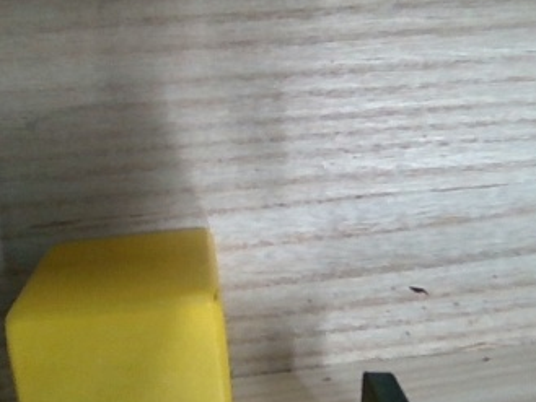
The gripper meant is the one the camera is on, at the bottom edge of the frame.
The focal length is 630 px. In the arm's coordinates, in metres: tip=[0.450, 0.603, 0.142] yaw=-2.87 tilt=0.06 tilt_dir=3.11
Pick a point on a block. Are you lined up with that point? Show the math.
Block: pixel (129, 360)
Spot straight below the gripper: (184, 387)
Gap right in the picture ≈ -0.012 m
Gap up in the picture ≈ 0.016 m
Picture right, in the arm's axes = (cos(yaw), sin(yaw)) = (cos(-2.87), sin(-2.87)) = (-0.963, -0.268)
Picture up, in the arm's axes = (-sin(yaw), cos(yaw)) = (0.268, -0.963)
Move = gap right · picture right + gap up · picture up = -0.012 · (-0.963, -0.268) + 0.016 · (0.268, -0.963) = (0.016, -0.012) m
Target = tip + move = (0.450, 0.603) + (0.016, -0.012) = (0.466, 0.591) m
Distance to move = √(0.016² + (-0.012)²) = 0.02000 m
Lined up (within 0.02 m)? 0.02000 ≥ 0.02, so no
